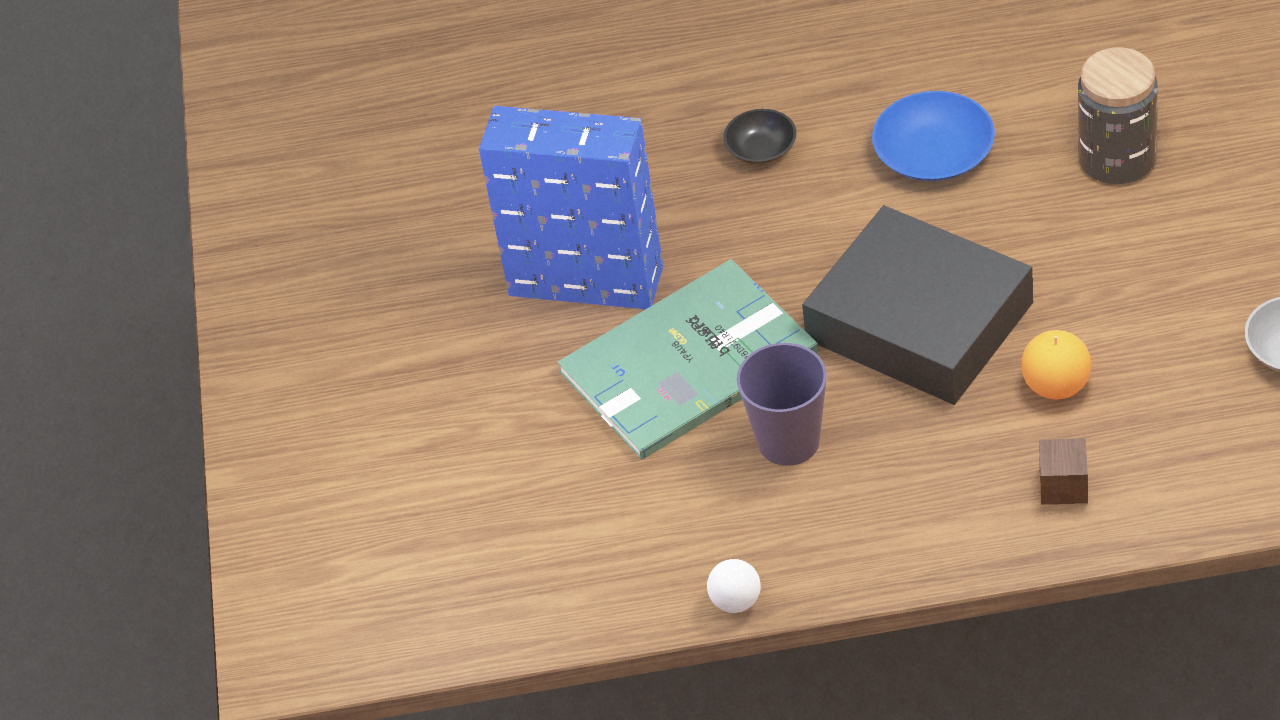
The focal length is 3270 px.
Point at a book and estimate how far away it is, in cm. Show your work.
Position in the image: (679, 358)
Endpoints: (597, 412), (776, 303)
Size in pixels = sqrt((776 - 597)^2 + (412 - 303)^2) = 210 px
Actual size ≈ 22.0 cm
Distance from the camera = focal length * actual size / size in pixels = 3270 * 22.0 / 210 = 342.6 cm
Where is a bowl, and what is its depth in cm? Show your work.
Position in the image: (933, 135)
Endpoints: (872, 136), (993, 136)
Size in pixels = 993 - 872 = 121 px
Actual size ≈ 12.6 cm
Distance from the camera = focal length * actual size / size in pixels = 3270 * 12.6 / 121 = 340.5 cm
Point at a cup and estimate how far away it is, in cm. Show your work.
Position in the image: (784, 400)
Endpoints: (782, 343), (782, 464)
Size in pixels = 464 - 343 = 121 px
Actual size ≈ 11.8 cm
Distance from the camera = focal length * actual size / size in pixels = 3270 * 11.8 / 121 = 318.9 cm
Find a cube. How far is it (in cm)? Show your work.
Position in the image: (1063, 471)
Endpoints: (1062, 439), (1064, 503)
Size in pixels = sqrt((1064 - 1062)^2 + (503 - 439)^2) = 64 px
Actual size ≈ 6.1 cm
Distance from the camera = focal length * actual size / size in pixels = 3270 * 6.1 / 64 = 311.7 cm
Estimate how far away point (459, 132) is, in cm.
352.7
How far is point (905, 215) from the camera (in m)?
3.303
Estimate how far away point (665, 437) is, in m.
3.205
